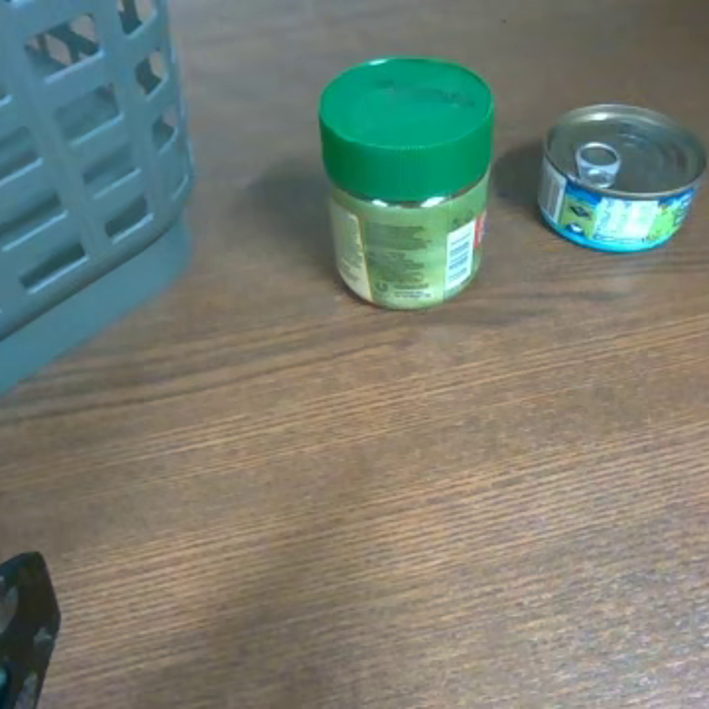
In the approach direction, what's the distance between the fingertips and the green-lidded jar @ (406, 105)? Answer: Measured along the approach axis, the fingertips are short of the green-lidded jar @ (406, 105) by 7.2 in.
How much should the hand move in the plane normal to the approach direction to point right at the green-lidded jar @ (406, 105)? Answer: The alignment correction needed for the green-lidded jar @ (406, 105) in gripper coordinates is 0.2 in right and 2.2 in up.
